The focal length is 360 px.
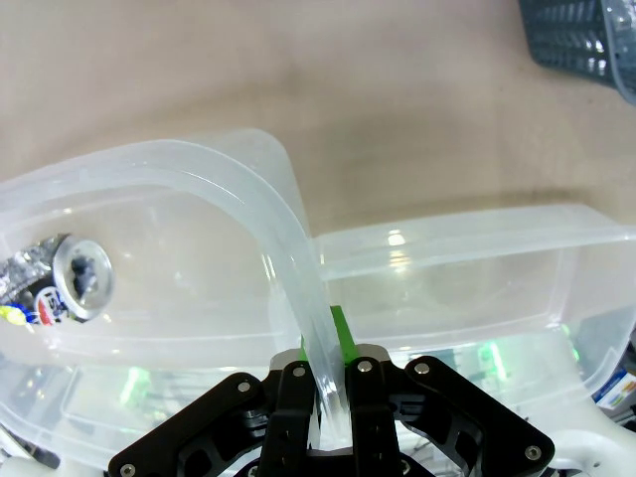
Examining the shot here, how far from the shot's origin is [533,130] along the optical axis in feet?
0.887

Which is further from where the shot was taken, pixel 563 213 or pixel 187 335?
pixel 187 335

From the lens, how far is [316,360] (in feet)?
0.367

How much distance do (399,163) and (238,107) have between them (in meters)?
0.145

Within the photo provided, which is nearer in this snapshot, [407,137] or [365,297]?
[407,137]

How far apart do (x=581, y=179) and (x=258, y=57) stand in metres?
0.318

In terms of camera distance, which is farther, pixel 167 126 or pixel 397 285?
pixel 397 285

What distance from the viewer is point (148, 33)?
253mm

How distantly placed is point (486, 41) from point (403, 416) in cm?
28.0

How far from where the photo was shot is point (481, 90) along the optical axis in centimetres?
26.0

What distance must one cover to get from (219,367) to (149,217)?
7.64 inches

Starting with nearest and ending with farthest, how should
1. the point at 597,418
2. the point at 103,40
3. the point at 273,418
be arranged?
the point at 273,418 → the point at 103,40 → the point at 597,418

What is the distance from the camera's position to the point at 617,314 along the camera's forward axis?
34.8 cm

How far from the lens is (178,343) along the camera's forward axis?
392mm

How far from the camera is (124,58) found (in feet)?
0.865

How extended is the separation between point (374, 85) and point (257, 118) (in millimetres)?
100

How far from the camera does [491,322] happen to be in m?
0.373

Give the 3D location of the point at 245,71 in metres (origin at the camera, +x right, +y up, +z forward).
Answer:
(-0.063, 0.143, 0.268)

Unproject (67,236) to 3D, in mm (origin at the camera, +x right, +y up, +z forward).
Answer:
(-287, 10, 334)

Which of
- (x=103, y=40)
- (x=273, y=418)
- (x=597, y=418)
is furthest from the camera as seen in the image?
(x=597, y=418)

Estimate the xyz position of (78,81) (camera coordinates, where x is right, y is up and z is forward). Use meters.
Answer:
(-0.243, 0.162, 0.274)

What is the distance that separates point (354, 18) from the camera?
0.243 metres

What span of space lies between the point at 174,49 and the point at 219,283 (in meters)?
0.228
